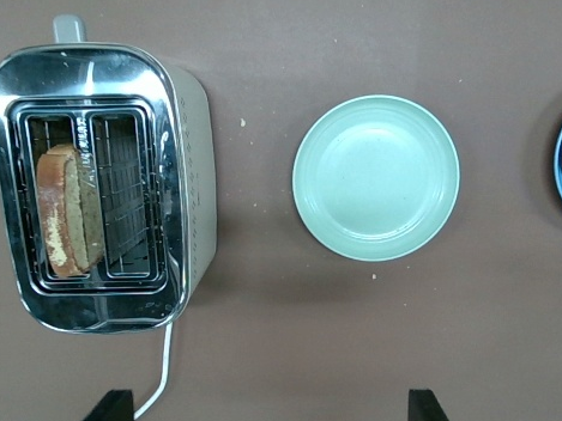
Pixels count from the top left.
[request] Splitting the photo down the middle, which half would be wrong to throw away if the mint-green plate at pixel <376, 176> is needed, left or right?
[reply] Right.
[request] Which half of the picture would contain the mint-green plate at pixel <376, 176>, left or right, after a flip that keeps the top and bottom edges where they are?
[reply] Left.
